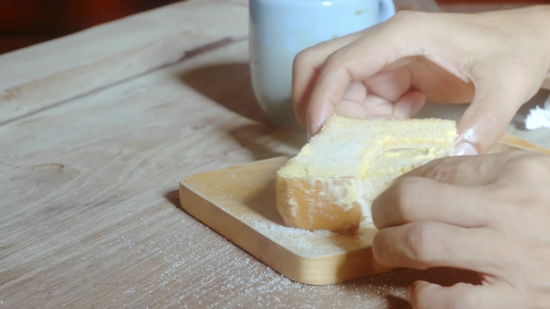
Depth reading at the slice of bread @ (355, 168)? A rough figure will do.
=> 45 cm
